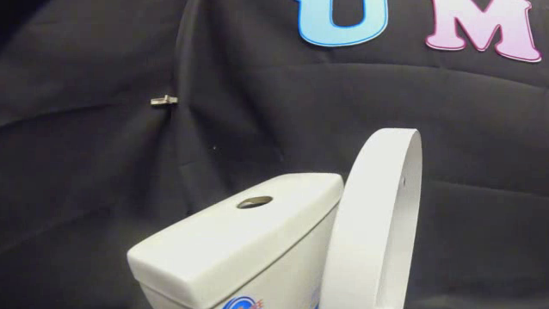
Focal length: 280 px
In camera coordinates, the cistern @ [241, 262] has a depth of 244 mm.
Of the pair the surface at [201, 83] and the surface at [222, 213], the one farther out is the surface at [201, 83].
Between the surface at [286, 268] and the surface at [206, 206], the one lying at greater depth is the surface at [206, 206].
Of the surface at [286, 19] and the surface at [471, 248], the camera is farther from the surface at [286, 19].
